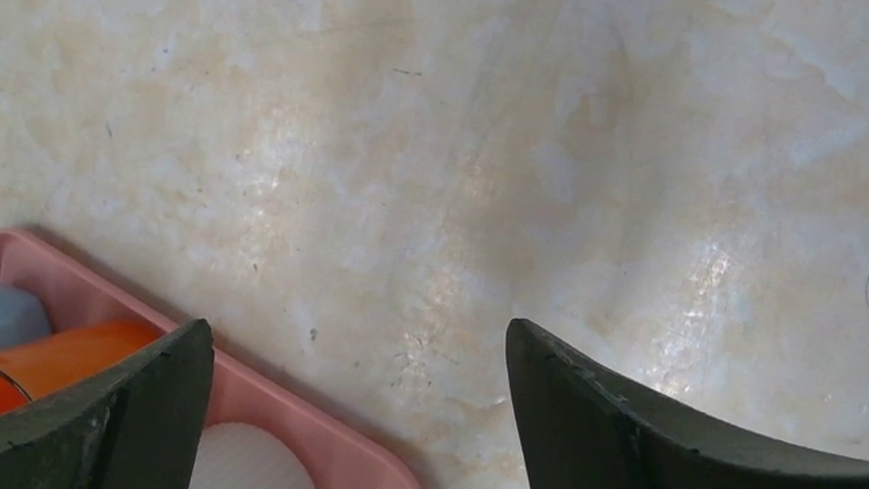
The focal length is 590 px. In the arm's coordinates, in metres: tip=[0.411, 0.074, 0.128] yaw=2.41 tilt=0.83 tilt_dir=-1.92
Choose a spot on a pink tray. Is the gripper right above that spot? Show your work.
Pink tray: pixel (342, 465)
Spot straight below the gripper: (459, 272)
Error right in the picture ~ -0.056 m
Error up in the picture ~ -0.098 m
Picture right, in the arm's axes = (cos(yaw), sin(yaw)) = (cos(2.41), sin(2.41)) = (-0.744, 0.668)
Picture up, in the arm's axes = (-sin(yaw), cos(yaw)) = (-0.668, -0.744)
Move = error right * picture right + error up * picture up = -0.056 * (-0.744, 0.668) + (-0.098) * (-0.668, -0.744) = (0.107, 0.036) m
Target = tip + move = (0.411, 0.074) + (0.107, 0.036) = (0.518, 0.110) m
Distance to move = sqrt(0.107**2 + 0.036**2) = 0.113 m
Lined up (within 0.02 m)? 0.113 >= 0.02, so no
